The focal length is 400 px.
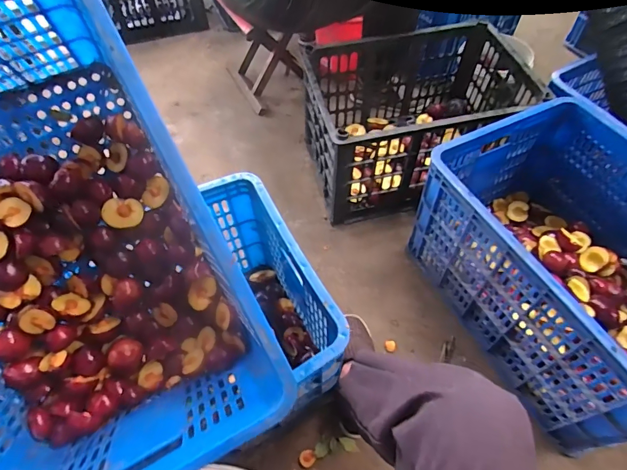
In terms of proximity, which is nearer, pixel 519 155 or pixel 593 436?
pixel 593 436

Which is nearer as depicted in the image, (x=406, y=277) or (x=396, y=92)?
(x=406, y=277)

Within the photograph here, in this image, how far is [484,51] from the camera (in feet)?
3.40

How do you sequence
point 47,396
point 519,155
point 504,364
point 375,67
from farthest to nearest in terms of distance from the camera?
1. point 375,67
2. point 519,155
3. point 504,364
4. point 47,396

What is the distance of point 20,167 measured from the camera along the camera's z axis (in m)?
0.58

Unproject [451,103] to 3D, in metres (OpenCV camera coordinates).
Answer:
(0.401, -0.382, 1.164)

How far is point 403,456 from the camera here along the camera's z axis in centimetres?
40.2

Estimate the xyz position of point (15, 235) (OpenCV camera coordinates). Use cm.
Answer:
(-41.4, 0.1, 55.6)

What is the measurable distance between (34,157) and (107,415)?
1.297ft

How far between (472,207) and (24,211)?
69.0cm

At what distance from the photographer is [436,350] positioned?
84.7cm

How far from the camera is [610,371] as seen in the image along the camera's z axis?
55.9 centimetres

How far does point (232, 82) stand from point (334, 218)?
67.7 centimetres

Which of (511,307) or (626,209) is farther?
(626,209)

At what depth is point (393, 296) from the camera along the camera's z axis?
92.9cm

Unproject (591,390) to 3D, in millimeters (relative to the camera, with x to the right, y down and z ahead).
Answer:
(422, 236, 606)

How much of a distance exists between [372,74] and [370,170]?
1.039ft

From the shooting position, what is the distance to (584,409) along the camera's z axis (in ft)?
2.09

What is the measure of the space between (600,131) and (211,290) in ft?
2.63

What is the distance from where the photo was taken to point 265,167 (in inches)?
45.44

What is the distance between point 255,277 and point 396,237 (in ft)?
1.16

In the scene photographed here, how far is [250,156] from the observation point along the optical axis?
1.17 metres

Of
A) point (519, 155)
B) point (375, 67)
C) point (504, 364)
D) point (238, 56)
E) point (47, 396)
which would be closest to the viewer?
point (47, 396)
